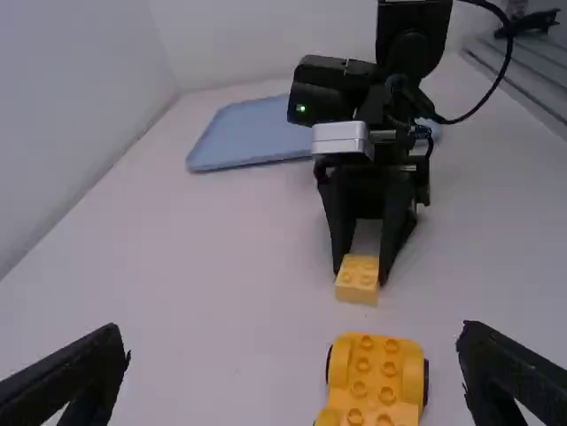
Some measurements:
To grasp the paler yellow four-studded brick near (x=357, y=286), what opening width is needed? 3 cm
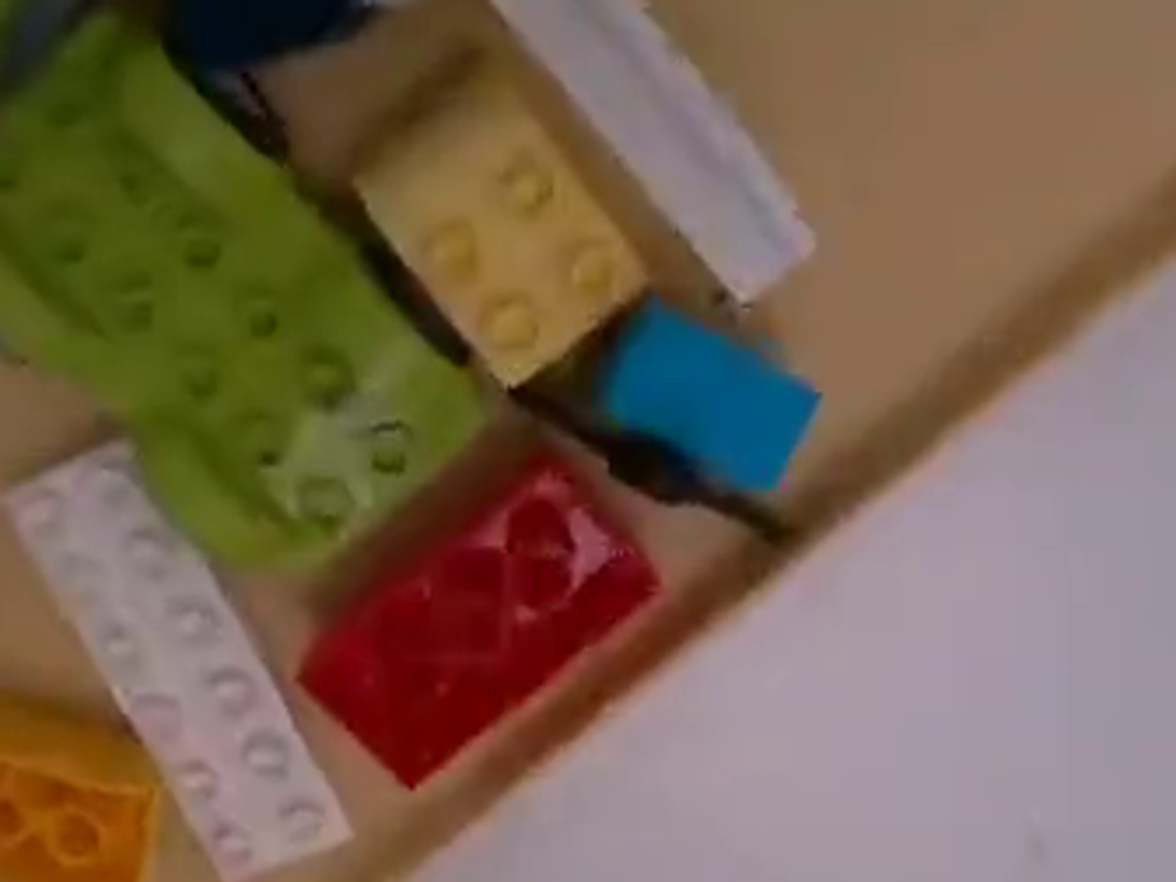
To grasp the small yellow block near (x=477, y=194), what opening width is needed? 3 cm
